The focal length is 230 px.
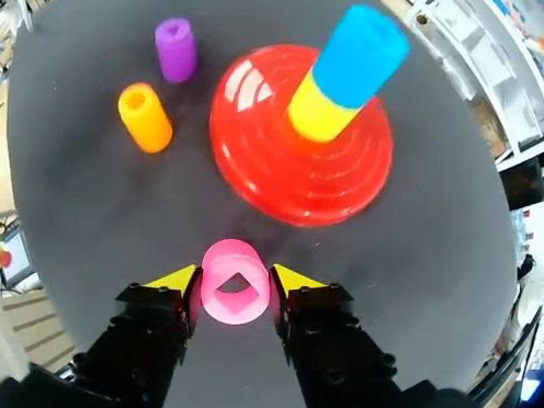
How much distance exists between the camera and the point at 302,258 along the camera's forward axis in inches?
7.25

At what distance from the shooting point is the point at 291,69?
0.182m

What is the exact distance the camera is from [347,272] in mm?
191

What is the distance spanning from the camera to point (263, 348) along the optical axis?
16.7cm

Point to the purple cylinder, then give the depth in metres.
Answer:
[176, 48], 0.142 metres

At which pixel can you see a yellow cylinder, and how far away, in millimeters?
[318, 113], 147 millimeters

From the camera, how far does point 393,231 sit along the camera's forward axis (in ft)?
0.680

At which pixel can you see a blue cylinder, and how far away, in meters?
(359,52), 0.091 meters

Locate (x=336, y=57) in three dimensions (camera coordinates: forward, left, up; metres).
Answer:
(0.104, -0.037, 0.077)

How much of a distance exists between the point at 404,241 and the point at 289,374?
167 millimetres

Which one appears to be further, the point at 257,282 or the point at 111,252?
the point at 111,252

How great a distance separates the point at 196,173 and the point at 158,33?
0.124 meters

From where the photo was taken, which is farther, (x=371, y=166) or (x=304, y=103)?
(x=371, y=166)

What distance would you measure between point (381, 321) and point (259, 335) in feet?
0.398

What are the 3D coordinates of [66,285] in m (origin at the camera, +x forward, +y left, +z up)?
(0.136, 0.178, -0.080)

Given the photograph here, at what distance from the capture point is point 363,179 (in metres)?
0.182

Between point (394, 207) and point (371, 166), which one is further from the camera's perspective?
point (394, 207)

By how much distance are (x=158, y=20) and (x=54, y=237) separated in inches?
10.59

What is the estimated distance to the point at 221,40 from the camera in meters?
0.199

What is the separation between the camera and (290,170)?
0.544ft

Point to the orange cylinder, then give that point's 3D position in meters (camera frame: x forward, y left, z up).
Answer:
(145, 115), at (0.126, 0.081, 0.056)
